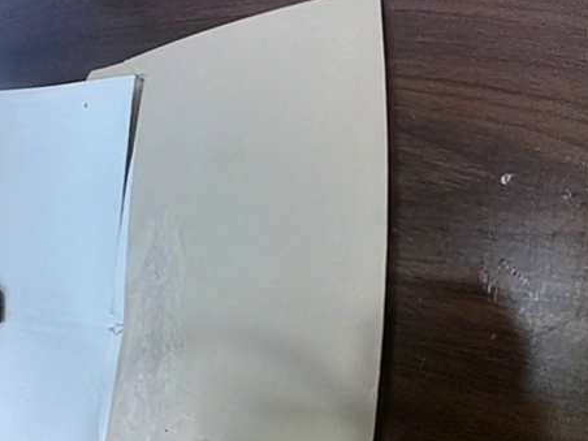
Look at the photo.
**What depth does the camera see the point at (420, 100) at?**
11.4 cm

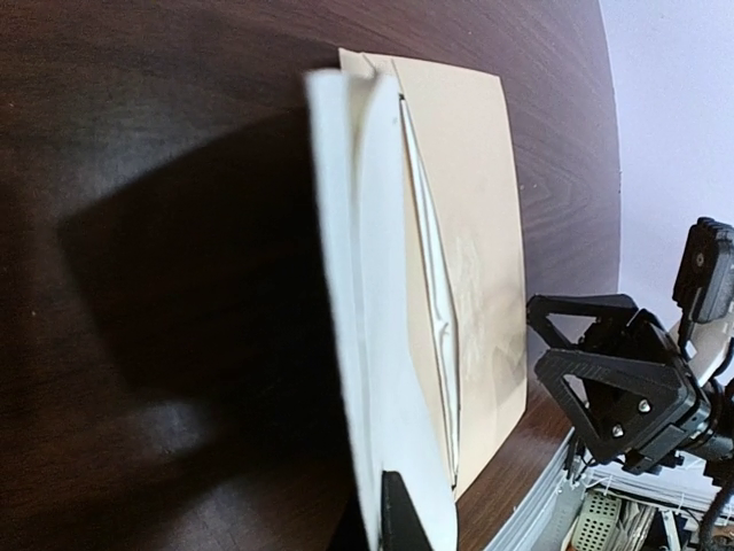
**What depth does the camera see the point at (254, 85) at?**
8.8 cm

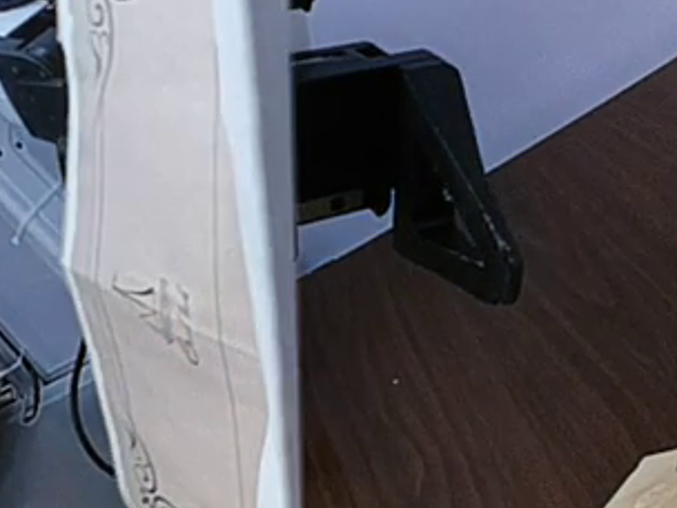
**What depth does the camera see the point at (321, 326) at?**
69.7 cm

